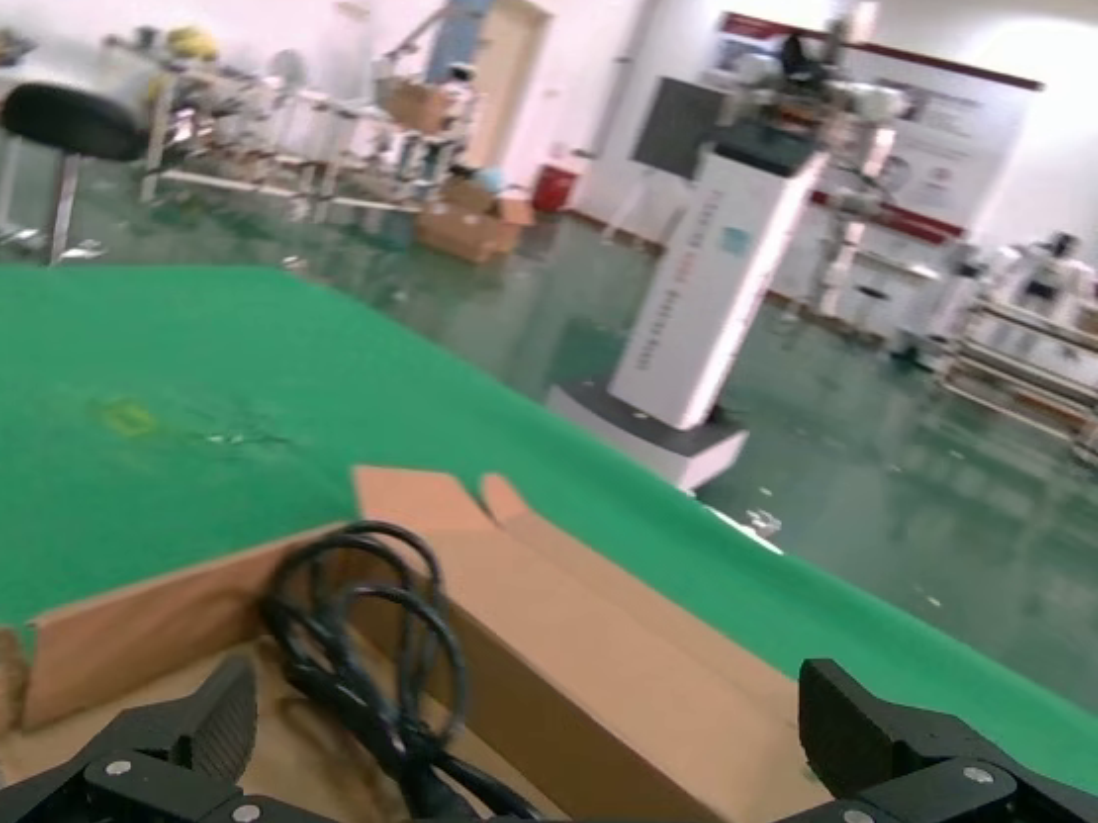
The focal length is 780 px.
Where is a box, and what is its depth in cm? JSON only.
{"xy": [414, 103], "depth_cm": 491.8}
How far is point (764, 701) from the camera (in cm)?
47.8
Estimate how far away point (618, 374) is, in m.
2.532
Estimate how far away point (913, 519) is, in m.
3.162
